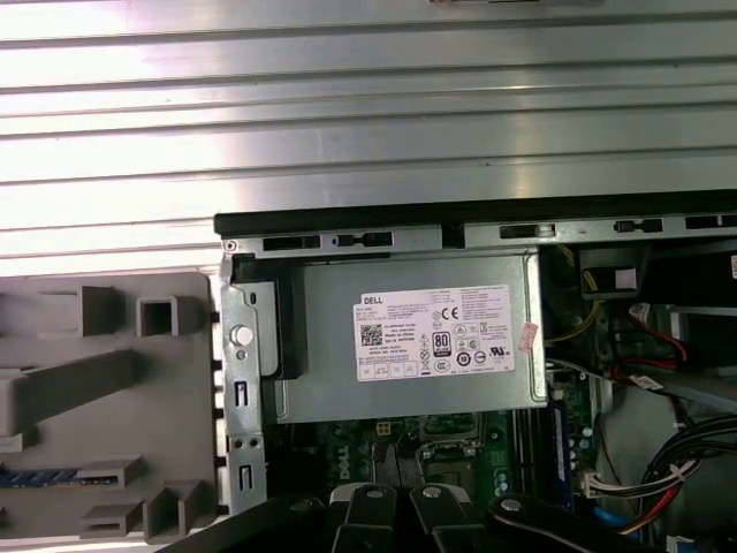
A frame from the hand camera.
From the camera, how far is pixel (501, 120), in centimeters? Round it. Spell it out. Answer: Thirty-nine centimetres.
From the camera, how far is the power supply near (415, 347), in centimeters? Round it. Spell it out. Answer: Twenty-two centimetres.
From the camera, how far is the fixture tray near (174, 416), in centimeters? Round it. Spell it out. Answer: Thirty-seven centimetres.
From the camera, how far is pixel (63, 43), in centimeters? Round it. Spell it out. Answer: Thirty-nine centimetres.
